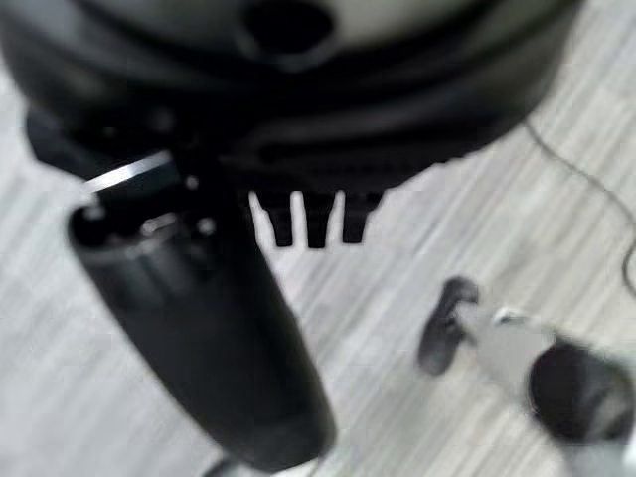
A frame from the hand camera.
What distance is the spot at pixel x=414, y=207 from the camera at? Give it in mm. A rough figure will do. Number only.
534

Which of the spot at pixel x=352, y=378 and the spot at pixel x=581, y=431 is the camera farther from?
spot at pixel x=352, y=378

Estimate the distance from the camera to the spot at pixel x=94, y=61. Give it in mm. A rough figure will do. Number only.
46

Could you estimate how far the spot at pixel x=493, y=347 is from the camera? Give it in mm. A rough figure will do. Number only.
386

